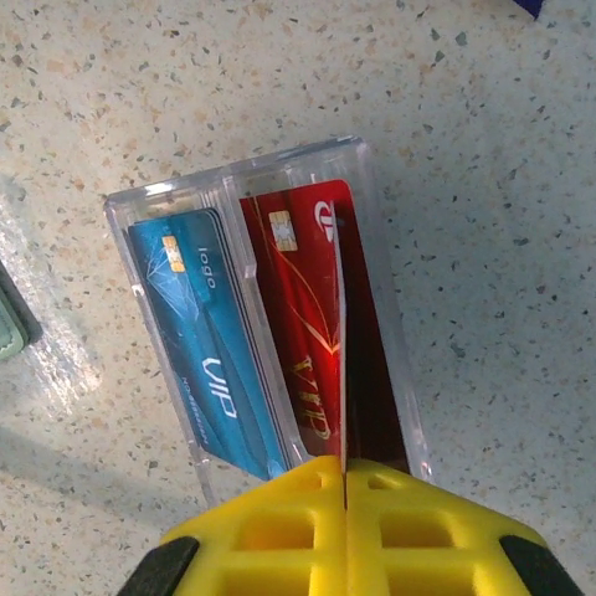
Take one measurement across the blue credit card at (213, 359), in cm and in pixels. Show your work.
Actual size ≈ 8.5 cm
Edges: (170, 216), (246, 469)
Size in the image = √((246 − 170)² + (469 − 216)²) = 264 px
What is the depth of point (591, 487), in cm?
20.8
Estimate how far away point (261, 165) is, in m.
0.126
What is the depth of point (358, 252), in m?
0.115
